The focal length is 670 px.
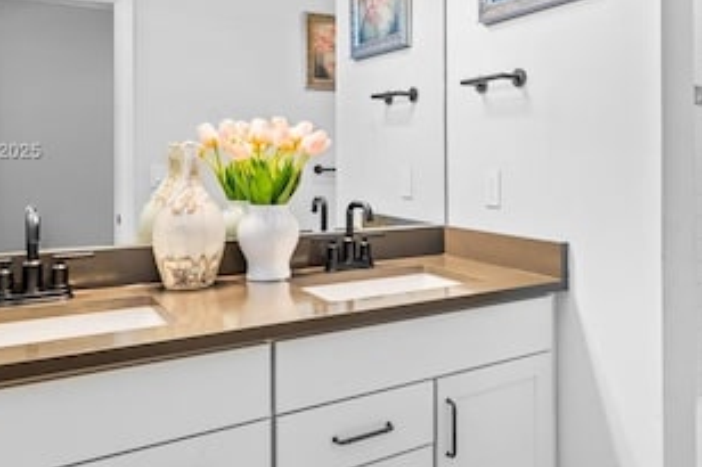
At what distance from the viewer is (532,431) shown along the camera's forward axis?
1.75 m

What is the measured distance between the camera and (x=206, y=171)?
1.92 meters

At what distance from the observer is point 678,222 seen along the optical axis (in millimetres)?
1468

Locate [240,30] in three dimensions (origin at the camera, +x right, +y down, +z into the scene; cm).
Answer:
(-30, -58, 195)

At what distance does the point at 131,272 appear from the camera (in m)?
1.85

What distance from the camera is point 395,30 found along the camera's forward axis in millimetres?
2144

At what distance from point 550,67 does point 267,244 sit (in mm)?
881

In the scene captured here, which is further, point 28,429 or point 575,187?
point 575,187

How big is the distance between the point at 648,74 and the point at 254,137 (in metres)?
1.02

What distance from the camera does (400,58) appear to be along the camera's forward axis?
216 centimetres

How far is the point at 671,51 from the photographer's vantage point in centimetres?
141

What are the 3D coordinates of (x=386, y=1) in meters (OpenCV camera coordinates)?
(0.12, -0.75, 2.12)

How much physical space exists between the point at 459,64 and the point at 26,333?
1339 millimetres

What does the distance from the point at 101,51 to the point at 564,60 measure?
1.18m

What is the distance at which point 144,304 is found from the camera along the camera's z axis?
166 cm

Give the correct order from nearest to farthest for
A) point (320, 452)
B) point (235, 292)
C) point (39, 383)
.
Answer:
point (39, 383)
point (320, 452)
point (235, 292)

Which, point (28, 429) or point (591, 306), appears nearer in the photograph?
point (28, 429)

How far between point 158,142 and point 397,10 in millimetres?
847

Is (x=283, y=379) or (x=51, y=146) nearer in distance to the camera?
(x=283, y=379)

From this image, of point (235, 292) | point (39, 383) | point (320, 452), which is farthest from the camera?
point (235, 292)

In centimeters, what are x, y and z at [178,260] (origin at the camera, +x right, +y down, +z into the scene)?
(-40, 5, 175)

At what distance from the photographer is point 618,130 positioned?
1533 mm

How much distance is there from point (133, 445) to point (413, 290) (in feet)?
2.36
